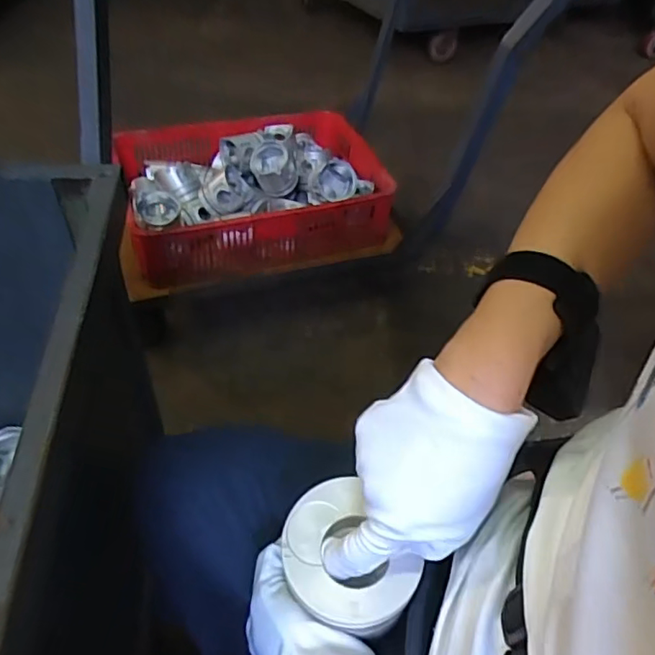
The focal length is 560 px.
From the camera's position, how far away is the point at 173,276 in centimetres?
120.9

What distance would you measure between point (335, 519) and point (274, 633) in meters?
0.078

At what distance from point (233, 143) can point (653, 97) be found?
44.16 inches

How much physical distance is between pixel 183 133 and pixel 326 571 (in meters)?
1.317

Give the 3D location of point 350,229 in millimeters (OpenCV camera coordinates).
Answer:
(54, -224, 1283)

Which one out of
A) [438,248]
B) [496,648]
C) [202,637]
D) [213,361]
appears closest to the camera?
[496,648]

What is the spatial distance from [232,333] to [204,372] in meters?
0.107

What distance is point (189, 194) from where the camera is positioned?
129.7 cm

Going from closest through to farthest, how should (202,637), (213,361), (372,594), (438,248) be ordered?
(372,594)
(202,637)
(213,361)
(438,248)

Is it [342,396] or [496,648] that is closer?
[496,648]

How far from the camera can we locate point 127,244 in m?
1.142

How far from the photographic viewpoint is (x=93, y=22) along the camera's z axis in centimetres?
56.0

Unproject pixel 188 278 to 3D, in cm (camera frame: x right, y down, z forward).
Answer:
(-30.3, -10.6, 122.5)

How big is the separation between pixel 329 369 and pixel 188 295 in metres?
0.374

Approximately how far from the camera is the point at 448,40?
8.432ft

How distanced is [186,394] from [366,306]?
47.4 cm

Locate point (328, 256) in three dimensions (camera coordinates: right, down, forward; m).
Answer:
(0.003, -0.167, 1.319)

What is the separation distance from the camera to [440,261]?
1.488 meters

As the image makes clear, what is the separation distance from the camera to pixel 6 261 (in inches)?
23.72

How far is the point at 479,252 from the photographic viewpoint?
1.602 m

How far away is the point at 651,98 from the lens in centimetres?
34.7

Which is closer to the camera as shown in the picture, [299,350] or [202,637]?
[202,637]

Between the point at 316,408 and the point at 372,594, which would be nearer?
the point at 372,594
